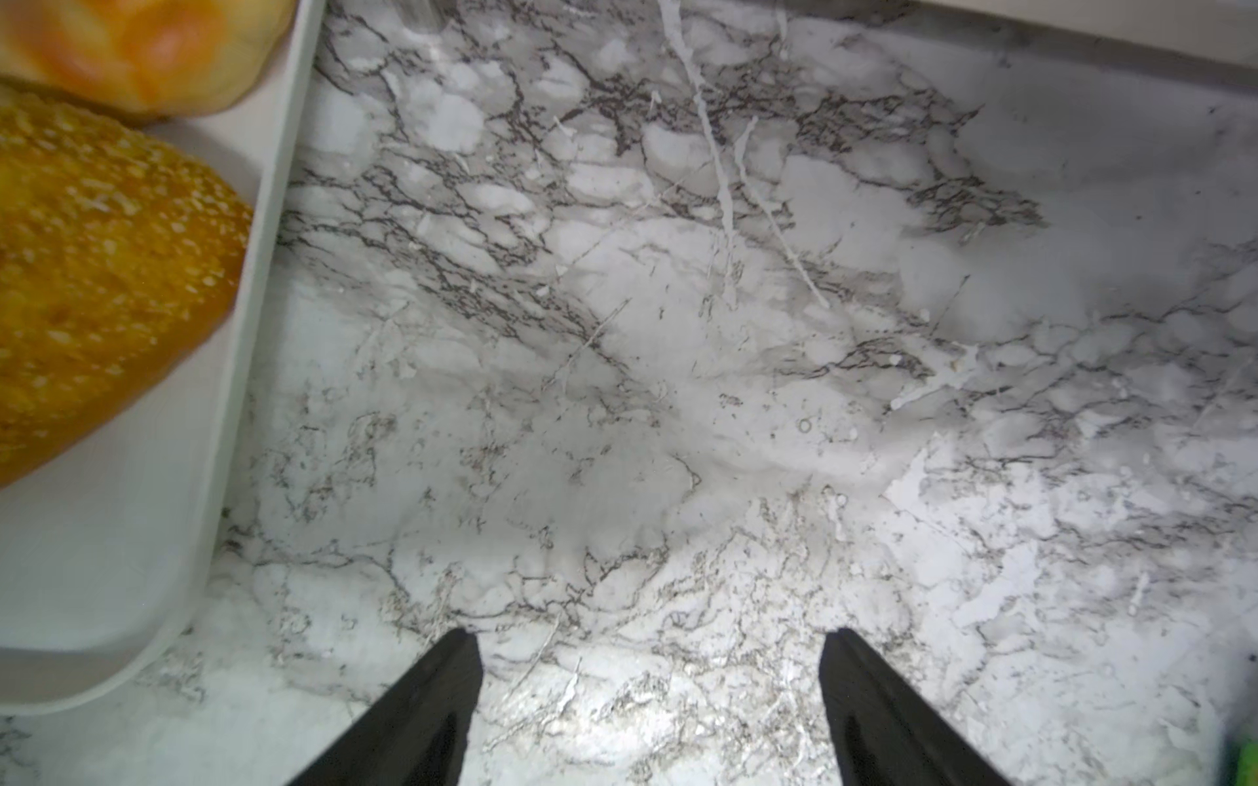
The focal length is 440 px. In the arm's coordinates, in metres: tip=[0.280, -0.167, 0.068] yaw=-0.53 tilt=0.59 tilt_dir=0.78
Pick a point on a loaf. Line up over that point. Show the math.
Loaf: at (124, 224)
Where the gripper would land: (613, 571)
Error right in the picture ≈ -0.127 m
Error up in the picture ≈ 0.092 m
Picture right, in the arm's axes = (cos(yaw), sin(yaw)) = (cos(-0.53), sin(-0.53)) = (0.863, -0.506)
Picture up, in the arm's axes = (-sin(yaw), cos(yaw)) = (0.506, 0.863)
Move = error right · picture right + error up · picture up = -0.127 · (0.863, -0.506) + 0.092 · (0.506, 0.863) = (-0.063, 0.144) m
New position = tip + move = (0.280, -0.167) + (-0.063, 0.144) = (0.217, -0.023) m
Length of the move = √((-0.063)² + 0.144²) = 0.157 m
Lined up to begin with (within 0.02 m)? 0.157 ≥ 0.02, so no
